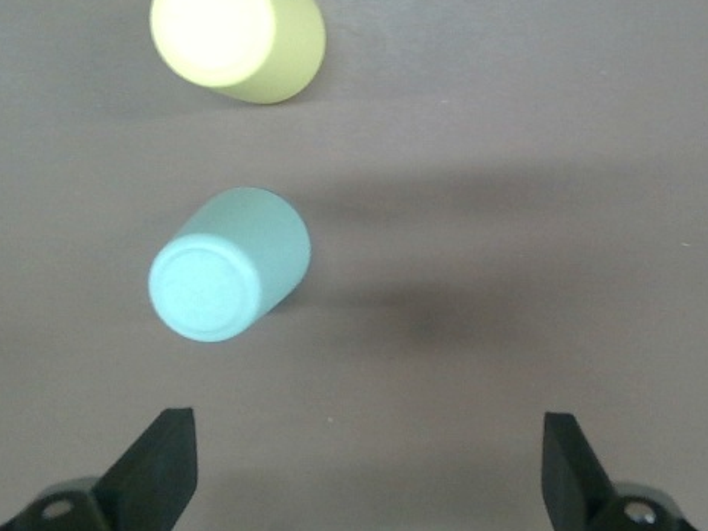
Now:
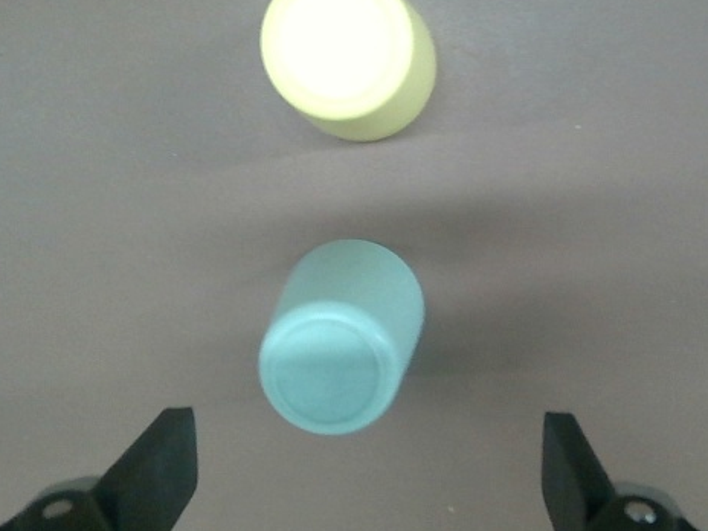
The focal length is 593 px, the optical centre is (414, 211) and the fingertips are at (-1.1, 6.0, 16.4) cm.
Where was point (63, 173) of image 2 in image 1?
[2, 117]
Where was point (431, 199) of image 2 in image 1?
[319, 156]
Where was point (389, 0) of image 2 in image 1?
out of view
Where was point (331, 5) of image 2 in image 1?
out of view
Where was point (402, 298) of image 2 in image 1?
[282, 240]
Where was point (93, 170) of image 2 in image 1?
[28, 115]
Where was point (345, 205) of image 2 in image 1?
[246, 157]
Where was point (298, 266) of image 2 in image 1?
[203, 207]
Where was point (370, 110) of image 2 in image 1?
[241, 79]
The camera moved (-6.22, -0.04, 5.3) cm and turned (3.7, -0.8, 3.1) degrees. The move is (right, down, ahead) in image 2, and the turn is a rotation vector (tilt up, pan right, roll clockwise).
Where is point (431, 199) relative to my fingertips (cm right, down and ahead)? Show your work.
In image 1: (319, 156)
Lens distortion: small
With the camera's turn undone = (319, 156) rotated by (-3.7, 0.8, -3.1) degrees = (326, 199)
Parallax in x = 326 - 431 = -105 px
Pixels from centre = 326 - 414 = -88 px
Depth = (focal length * move right - pixels from centre * move ahead) / parallax = (593 * (-6.22) - (-88) * 5.3) / (-105) = (-3688.46 - (-466.4)) / (-105) = -3222.06 / (-105) = 30.7 cm
Right of the camera = (x - centre x) * depth / focal length = (431 - 414) * 30.7 / 593 = 0.9 cm
Down from the camera = (y - centre y) * depth / focal length = (199 - 211) * 30.7 / 593 = -0.6 cm
Offset = (right, down, depth) - fingertips = (0.9, -0.6, 30.7) - (-1.1, 6.0, 16.4) = (2.0, -6.6, 14.3) cm
Between the fingers? no
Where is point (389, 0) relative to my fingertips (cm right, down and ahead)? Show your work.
In image 1: out of view, so can't triangulate
Depth ≈ 21.2 cm
Right of the camera = (x - centre x) * depth / focal length = (389 - 414) * 21.2 / 593 = -0.9 cm
Down from the camera = (y - centre y) * depth / focal length = (0 - 211) * 21.2 / 593 = -7.5 cm
Offset = (right, down, depth) - fingertips = (-0.9, -7.5, 21.2) - (-1.1, 6.0, 16.4) = (0.2, -13.5, 4.8) cm
Between the fingers? no
